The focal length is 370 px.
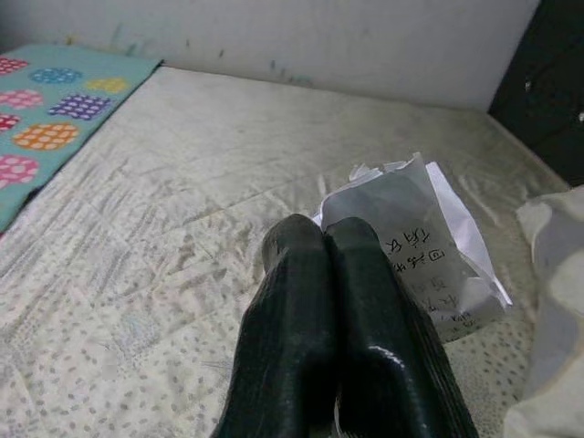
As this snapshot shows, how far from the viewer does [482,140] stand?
3.792ft

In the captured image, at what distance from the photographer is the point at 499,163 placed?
1.040 meters

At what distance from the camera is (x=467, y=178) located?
3.110ft

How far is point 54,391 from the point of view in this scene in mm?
415

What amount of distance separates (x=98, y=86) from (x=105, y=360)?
86.0cm

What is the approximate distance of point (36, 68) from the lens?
1059 millimetres

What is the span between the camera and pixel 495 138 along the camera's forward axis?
3.875 feet

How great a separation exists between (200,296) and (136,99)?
0.719 metres

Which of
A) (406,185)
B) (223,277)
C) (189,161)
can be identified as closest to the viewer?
(406,185)

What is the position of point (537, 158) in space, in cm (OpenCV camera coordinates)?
(72.4, -17.1, 109.2)

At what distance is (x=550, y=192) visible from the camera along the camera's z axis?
3.126ft

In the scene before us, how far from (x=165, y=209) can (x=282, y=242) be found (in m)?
0.641

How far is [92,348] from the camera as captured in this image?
1.504 feet

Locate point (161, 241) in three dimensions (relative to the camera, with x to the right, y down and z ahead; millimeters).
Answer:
(-214, 42, 619)

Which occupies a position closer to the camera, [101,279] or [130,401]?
[130,401]

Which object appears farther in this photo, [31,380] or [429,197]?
[31,380]

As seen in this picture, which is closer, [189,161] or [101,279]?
[101,279]

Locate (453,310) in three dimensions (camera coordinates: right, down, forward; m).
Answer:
(0.046, 0.027, 0.106)

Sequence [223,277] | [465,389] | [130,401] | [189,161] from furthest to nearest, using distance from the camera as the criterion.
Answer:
[189,161] → [223,277] → [465,389] → [130,401]

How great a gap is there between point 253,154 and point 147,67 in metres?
0.596

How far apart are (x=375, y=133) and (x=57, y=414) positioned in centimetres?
95.5

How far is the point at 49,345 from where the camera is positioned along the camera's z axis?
0.454 meters

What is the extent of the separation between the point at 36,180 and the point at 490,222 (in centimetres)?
92.1
